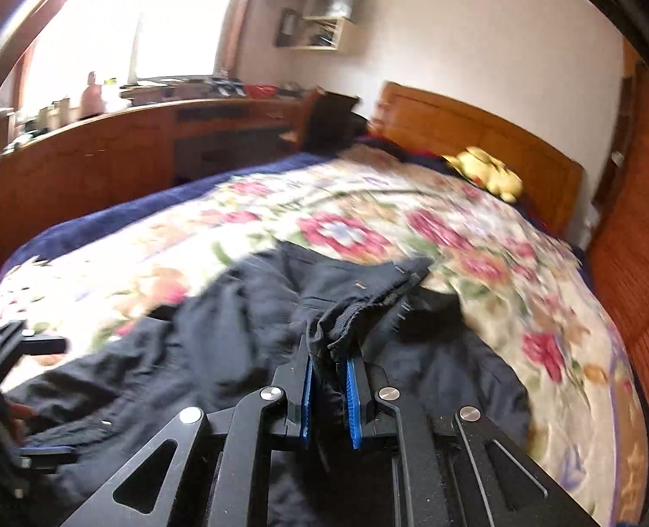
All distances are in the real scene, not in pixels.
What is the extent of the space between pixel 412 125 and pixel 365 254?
4.036 ft

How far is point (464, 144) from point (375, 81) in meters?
0.728

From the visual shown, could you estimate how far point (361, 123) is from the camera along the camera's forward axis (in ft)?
4.808

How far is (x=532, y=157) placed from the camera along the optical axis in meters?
1.074

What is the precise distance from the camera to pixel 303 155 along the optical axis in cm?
114.7

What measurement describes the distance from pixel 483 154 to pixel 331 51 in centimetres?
128.6

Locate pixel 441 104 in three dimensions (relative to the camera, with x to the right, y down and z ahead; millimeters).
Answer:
(687, -955, 1261)

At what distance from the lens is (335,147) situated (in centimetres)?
134.6

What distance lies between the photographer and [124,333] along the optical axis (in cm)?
28.3

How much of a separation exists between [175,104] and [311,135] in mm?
645

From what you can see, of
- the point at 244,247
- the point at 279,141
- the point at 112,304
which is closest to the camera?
the point at 112,304

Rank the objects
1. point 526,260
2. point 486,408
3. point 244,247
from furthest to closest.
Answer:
point 526,260 > point 244,247 > point 486,408

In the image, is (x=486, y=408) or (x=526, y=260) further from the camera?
(x=526, y=260)

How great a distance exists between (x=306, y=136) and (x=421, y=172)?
23.79 inches

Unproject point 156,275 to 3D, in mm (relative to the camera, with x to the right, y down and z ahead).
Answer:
(-296, 18, 401)

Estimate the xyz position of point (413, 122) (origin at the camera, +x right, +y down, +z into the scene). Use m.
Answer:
(0.531, -0.856, 1.376)

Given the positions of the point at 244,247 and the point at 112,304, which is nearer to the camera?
the point at 112,304

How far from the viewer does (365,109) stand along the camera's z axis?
1.575m

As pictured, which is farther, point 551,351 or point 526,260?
point 526,260

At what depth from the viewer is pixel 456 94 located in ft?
4.030

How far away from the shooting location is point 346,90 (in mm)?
1574

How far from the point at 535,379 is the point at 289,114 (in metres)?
1.760

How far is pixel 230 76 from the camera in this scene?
4.513 feet
